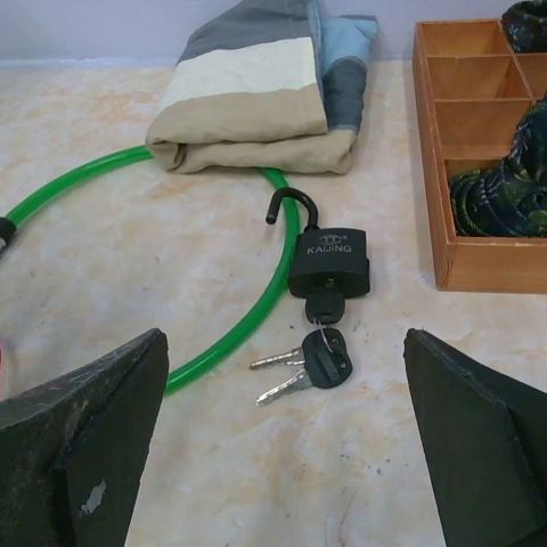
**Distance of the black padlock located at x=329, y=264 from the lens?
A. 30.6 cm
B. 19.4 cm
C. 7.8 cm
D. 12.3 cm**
A.

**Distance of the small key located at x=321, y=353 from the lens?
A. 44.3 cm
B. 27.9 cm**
B.

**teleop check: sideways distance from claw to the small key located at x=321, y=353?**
right: 1.7 cm

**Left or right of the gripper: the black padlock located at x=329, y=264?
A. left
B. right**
B.

